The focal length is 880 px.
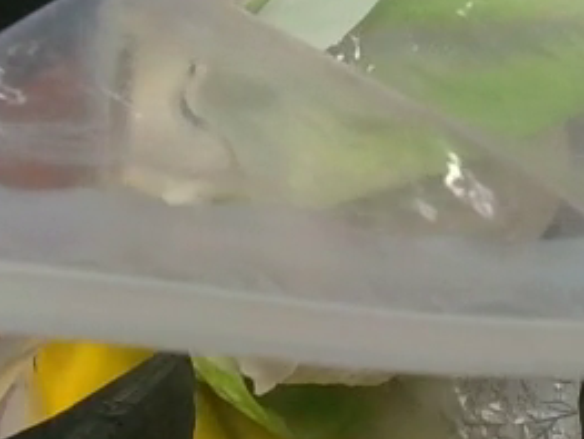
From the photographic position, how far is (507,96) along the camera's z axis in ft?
0.59

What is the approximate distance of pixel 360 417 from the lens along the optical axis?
0.23 m

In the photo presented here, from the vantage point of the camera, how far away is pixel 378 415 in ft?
0.75

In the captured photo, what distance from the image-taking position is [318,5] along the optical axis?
6.71 inches

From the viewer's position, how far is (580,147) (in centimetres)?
18.0

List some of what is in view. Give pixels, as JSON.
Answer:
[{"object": "green-white leafy vegetable", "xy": [505, 9]}]
